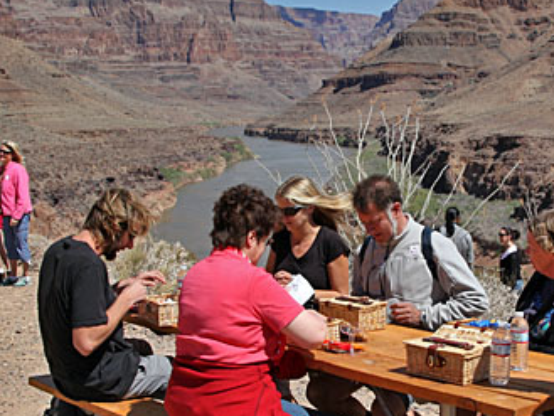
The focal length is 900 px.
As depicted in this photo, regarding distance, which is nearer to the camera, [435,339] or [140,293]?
[435,339]

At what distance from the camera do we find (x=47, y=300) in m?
4.51

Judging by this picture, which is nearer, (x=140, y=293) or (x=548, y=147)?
(x=140, y=293)

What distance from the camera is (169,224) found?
1686 inches

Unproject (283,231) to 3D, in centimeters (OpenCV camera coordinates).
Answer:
(5, 15, 578)

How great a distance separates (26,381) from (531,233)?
4.51 meters

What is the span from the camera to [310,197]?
5527mm

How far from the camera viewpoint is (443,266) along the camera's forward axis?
4743 millimetres

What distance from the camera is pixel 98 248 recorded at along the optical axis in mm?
4556

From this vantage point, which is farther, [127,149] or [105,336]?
[127,149]

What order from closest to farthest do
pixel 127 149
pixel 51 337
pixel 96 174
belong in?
pixel 51 337 → pixel 96 174 → pixel 127 149

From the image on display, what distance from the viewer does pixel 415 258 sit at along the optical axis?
4823mm

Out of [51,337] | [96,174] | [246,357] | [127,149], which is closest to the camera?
[246,357]

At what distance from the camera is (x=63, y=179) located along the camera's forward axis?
4660 cm

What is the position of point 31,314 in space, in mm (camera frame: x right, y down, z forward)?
(-2388, 1057, 9362)

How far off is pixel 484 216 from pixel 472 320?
115ft

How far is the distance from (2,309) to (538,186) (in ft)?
136

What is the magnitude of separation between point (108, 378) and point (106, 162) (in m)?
55.8

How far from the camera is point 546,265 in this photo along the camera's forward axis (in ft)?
13.3

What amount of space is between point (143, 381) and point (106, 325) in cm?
50

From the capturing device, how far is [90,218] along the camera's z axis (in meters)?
4.50

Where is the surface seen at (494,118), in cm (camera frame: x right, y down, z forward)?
(1851, -765, 7543)

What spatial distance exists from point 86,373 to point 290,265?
4.96 feet
